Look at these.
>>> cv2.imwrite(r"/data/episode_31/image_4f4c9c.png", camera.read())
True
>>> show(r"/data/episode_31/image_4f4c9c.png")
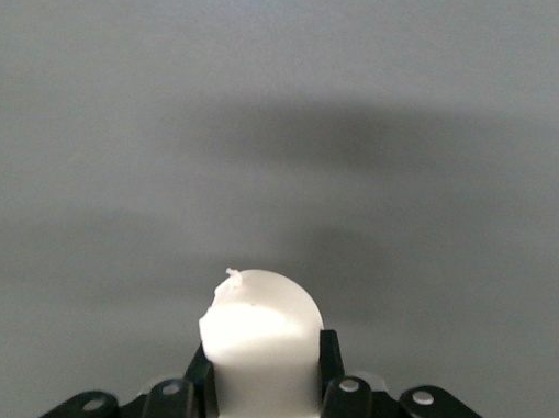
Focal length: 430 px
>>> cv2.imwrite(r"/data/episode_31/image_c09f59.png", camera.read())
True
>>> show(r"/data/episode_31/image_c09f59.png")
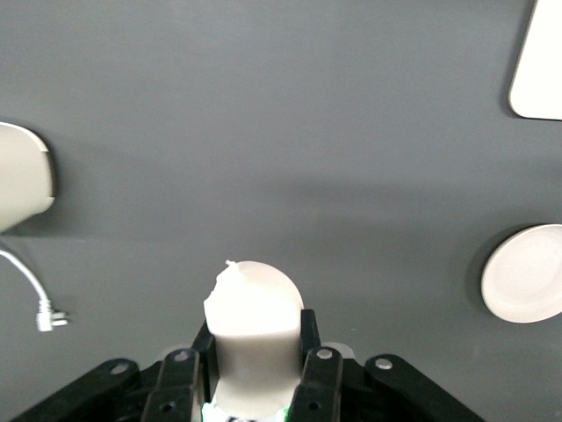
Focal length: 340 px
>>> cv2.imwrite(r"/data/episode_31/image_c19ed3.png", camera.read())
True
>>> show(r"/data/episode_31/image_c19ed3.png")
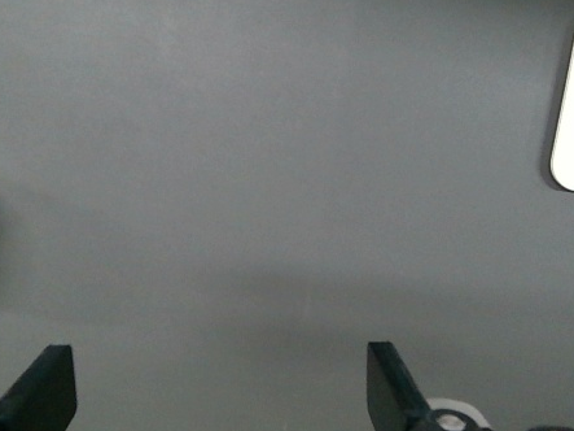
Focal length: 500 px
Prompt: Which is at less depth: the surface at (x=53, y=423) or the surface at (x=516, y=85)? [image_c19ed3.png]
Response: surface at (x=53, y=423)

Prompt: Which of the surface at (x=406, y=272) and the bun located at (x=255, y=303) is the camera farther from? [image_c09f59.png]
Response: surface at (x=406, y=272)

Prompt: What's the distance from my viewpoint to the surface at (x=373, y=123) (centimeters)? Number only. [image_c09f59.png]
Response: 51.0

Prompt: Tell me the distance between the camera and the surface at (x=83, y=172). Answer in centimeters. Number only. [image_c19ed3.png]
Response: 58.0

